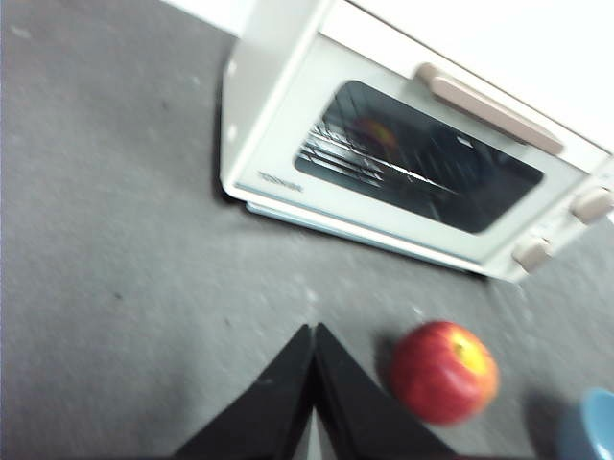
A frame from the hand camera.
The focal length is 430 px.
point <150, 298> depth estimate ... 29.4 centimetres
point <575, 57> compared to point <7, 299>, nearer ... Point <7, 299>
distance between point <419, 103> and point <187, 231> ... 20.7 centimetres
